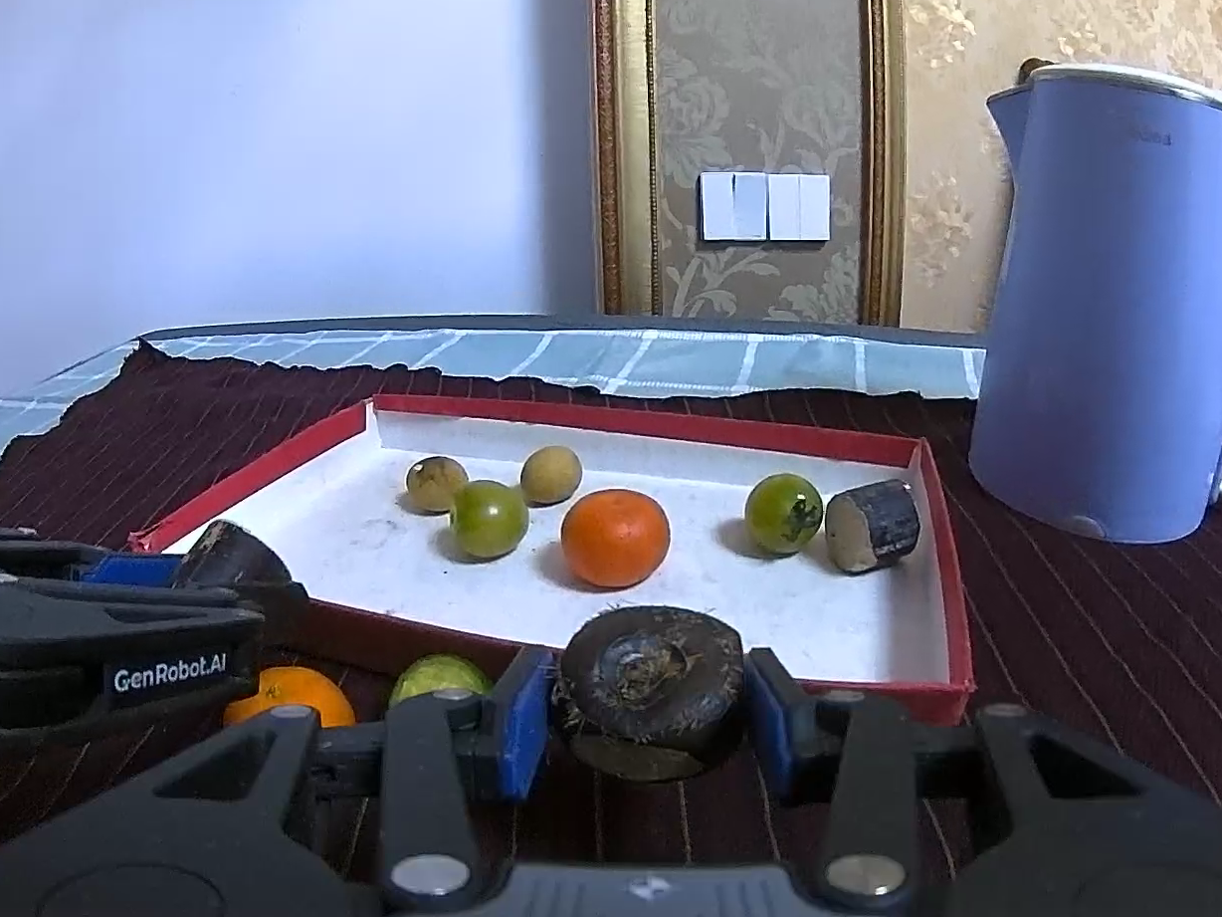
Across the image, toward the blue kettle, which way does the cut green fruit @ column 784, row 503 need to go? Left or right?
right
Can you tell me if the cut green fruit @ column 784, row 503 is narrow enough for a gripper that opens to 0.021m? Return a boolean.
False
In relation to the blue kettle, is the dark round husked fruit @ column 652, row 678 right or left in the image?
left
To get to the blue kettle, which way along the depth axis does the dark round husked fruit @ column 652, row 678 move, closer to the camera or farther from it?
farther
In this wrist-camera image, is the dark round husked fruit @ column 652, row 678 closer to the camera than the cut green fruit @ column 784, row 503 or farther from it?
closer
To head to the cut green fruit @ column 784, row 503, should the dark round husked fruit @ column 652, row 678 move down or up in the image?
up
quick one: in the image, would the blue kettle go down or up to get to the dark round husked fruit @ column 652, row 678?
down
